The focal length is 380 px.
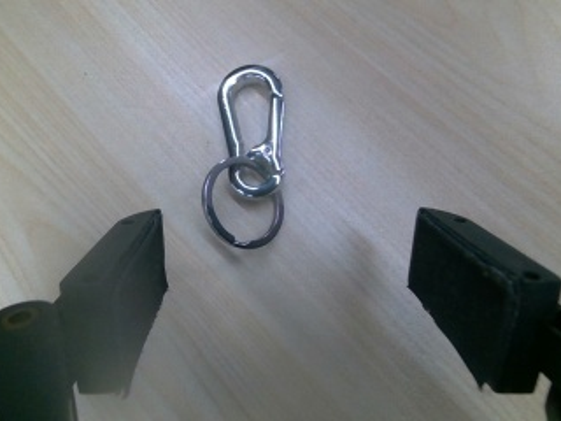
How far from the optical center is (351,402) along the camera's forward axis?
123mm

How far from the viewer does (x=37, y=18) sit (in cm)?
14.1

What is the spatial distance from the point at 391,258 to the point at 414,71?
69 millimetres

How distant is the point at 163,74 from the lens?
13.9cm

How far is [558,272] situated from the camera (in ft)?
0.435

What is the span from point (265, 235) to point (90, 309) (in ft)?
0.236

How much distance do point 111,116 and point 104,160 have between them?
0.017m

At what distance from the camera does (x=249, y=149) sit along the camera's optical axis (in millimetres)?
134

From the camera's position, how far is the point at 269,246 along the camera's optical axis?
0.130m

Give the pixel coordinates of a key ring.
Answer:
(251, 158)

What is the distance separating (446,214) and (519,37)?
0.318 ft

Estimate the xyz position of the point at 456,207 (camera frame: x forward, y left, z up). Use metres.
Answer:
(0.135, -0.060, 0.001)

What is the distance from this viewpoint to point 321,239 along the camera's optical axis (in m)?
0.131

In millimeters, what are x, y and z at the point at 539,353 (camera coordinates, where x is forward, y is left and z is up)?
(70, -45, -25)

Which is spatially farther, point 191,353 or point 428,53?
point 428,53

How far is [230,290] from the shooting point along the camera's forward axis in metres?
0.127
